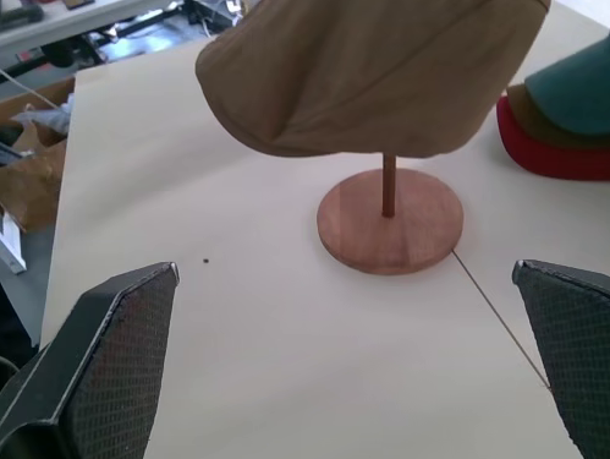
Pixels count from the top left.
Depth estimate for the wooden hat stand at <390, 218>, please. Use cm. 47.2 cm
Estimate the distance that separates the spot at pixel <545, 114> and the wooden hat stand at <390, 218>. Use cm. 20.1 cm
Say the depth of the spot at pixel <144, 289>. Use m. 0.078 m
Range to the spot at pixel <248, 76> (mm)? 323 mm
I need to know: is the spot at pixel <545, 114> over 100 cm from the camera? No
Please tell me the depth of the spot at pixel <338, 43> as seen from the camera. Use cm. 30.0 cm
